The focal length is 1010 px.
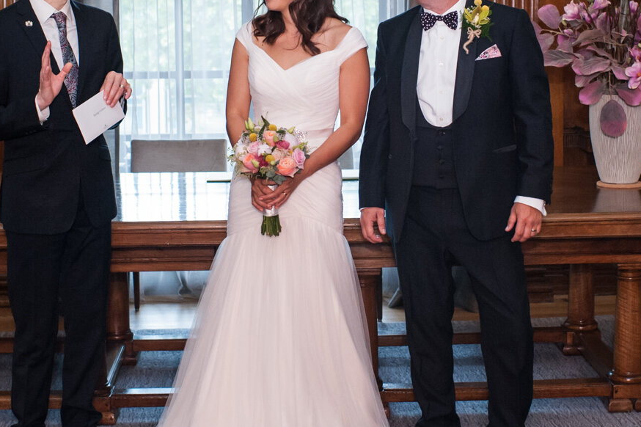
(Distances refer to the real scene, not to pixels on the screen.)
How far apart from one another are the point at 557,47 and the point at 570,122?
122 cm

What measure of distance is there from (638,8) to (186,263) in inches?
94.9

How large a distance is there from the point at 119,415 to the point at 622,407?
1.96 metres

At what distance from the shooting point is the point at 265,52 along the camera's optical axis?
339 cm

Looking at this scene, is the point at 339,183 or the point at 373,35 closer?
the point at 339,183

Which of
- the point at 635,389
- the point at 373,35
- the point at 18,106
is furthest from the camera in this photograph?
the point at 373,35

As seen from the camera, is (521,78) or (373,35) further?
(373,35)

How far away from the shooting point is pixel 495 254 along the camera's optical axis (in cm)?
329

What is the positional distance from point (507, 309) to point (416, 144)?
616mm

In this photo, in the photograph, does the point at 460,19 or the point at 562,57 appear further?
the point at 562,57

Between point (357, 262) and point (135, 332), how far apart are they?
1586 millimetres

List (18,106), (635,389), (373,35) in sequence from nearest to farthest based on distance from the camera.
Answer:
(18,106), (635,389), (373,35)

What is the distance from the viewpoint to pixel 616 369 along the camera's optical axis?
4038 mm

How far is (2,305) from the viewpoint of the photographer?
5.34 m

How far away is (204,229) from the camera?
369 cm

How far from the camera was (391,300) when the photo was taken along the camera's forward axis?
18.2 ft

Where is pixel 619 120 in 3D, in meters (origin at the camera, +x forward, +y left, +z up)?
(4.17, -1.25, 0.39)

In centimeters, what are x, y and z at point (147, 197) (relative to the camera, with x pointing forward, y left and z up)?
(427, 72, 7)

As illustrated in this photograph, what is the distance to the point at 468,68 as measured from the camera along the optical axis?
10.4 ft

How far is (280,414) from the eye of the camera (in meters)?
3.32

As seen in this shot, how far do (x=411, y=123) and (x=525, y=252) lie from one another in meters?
0.84

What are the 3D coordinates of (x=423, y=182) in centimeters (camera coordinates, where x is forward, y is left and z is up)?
(329, -34, 10)

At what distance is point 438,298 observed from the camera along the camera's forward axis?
340 centimetres
